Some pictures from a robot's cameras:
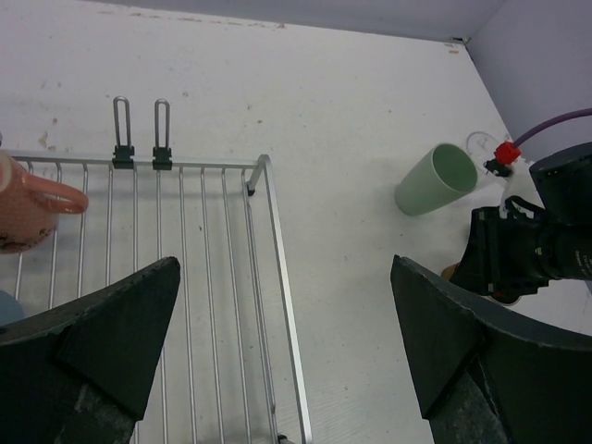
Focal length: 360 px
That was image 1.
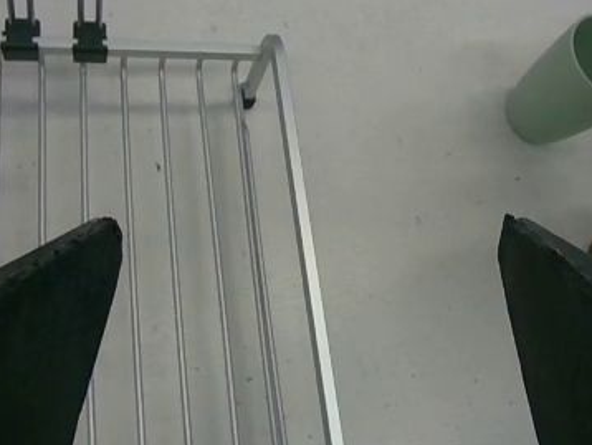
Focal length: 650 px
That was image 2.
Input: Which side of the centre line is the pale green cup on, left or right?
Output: right
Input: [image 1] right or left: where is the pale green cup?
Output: right
